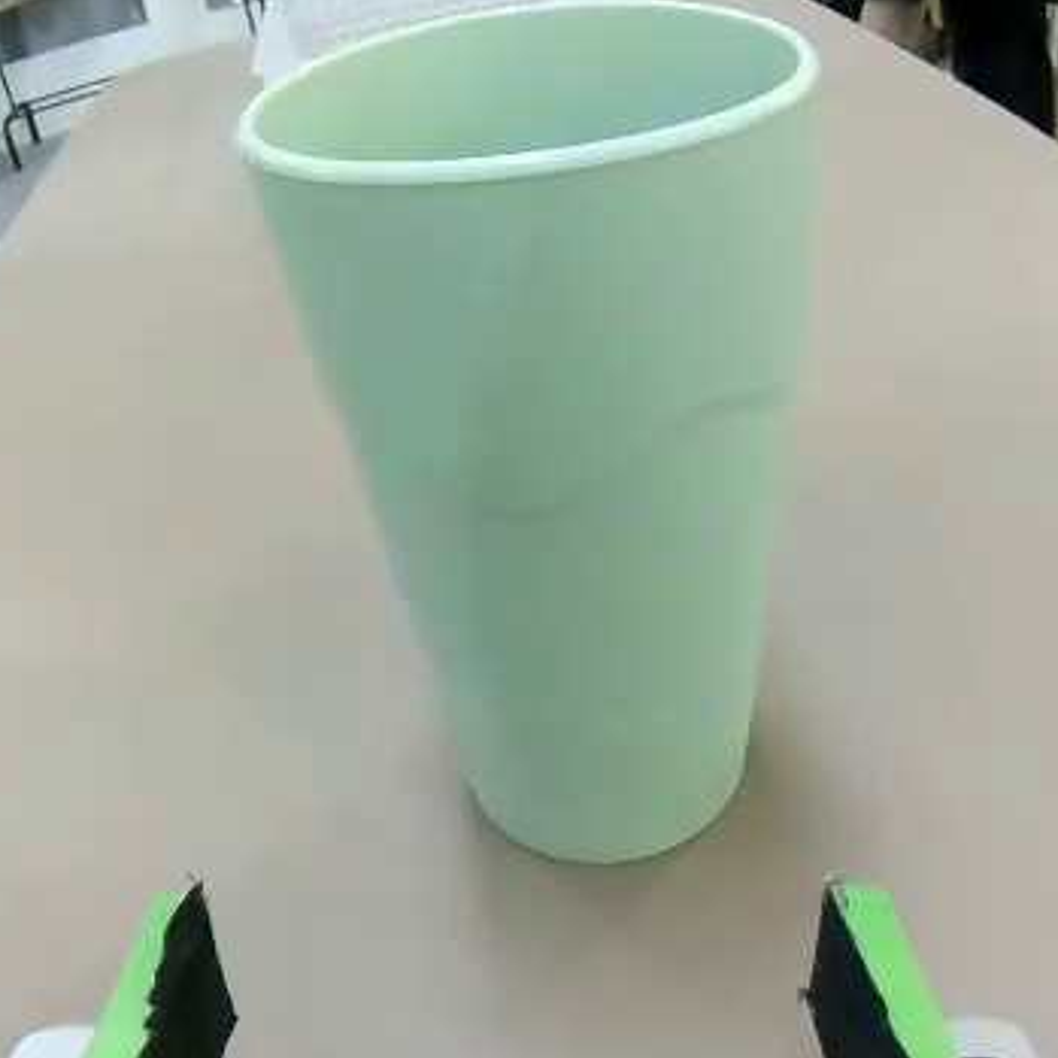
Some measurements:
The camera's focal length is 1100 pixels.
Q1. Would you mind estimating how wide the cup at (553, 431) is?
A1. 7 centimetres

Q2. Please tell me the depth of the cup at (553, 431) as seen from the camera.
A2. 15 centimetres

